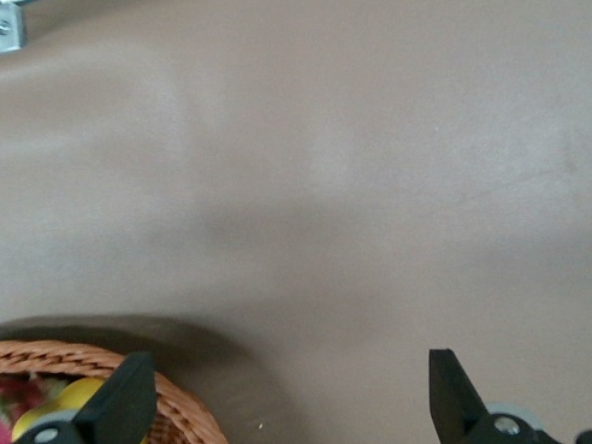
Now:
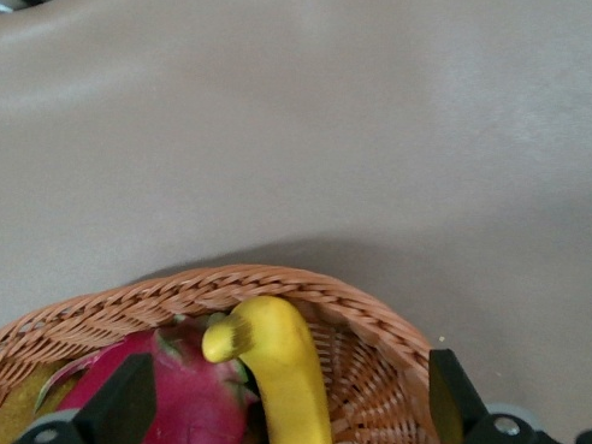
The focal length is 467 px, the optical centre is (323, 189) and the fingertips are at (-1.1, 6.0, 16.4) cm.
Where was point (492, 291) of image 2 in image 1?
[311, 395]
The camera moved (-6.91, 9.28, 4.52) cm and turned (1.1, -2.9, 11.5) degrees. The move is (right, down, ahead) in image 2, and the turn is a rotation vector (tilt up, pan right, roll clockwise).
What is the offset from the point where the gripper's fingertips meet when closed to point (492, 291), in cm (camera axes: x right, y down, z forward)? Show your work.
Same point in image 1: (311, 395)
Lens distortion: small
Without the rotation = (311, 395) rotated by (-1.1, 2.9, -11.5) degrees = (377, 402)
Parallax in x = 377 − 492 = -115 px
Pixels from centre = 377 − 323 = 54 px
Depth = (focal length × move right − pixels from centre × move ahead) ÷ parallax = (467 × (-6.91) − 54 × 4.52) ÷ (-115) = (-3226.97 − 244.08) ÷ (-115) = -3471.05 ÷ (-115) = 30.2 cm
Right of the camera = (x − centre x) × depth ÷ focal length = (492 − 323) × 30.2 ÷ 467 = 10.9 cm
Down from the camera = (y − centre y) × depth ÷ focal length = (291 − 189) × 30.2 ÷ 467 = 6.6 cm
From the fingertips = (right, down, depth) − fingertips = (10.9, 6.6, 30.2) − (-1.1, 6.0, 16.4) = (12.0, 0.6, 13.8) cm
Between the fingers? no
